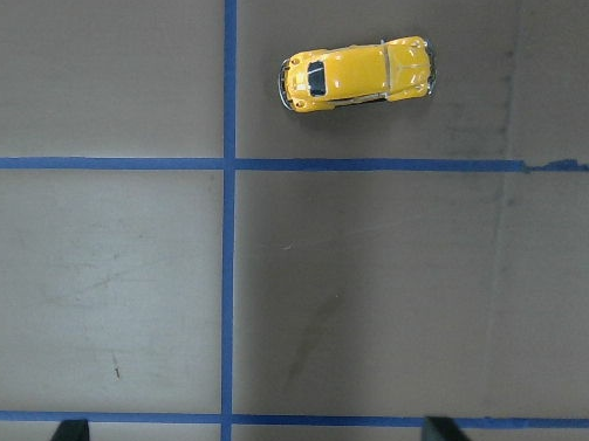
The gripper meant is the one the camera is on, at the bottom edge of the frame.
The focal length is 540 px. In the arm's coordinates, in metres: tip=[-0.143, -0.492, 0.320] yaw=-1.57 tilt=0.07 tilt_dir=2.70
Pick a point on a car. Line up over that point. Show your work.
Car: at (395, 70)
Where the gripper would land: (241, 238)
Error right in the image ≈ 0.117 m
Error up in the image ≈ 0.137 m
Image right, in the arm's axes = (cos(yaw), sin(yaw)) = (cos(-1.57), sin(-1.57)) = (0.001, -1.000)
Image up, in the arm's axes = (-sin(yaw), cos(yaw)) = (1.000, 0.001)
Move = error right * image right + error up * image up = 0.117 * (0.001, -1.000) + 0.137 * (1.000, 0.001) = (0.137, -0.117) m
Goal = tip + move = (-0.143, -0.492) + (0.137, -0.117) = (-0.006, -0.609) m
Length of the move = sqrt(0.137^2 + (-0.117)^2) = 0.180 m
Lined up to begin with (within 0.02 m)? 0.180 >= 0.02, so no
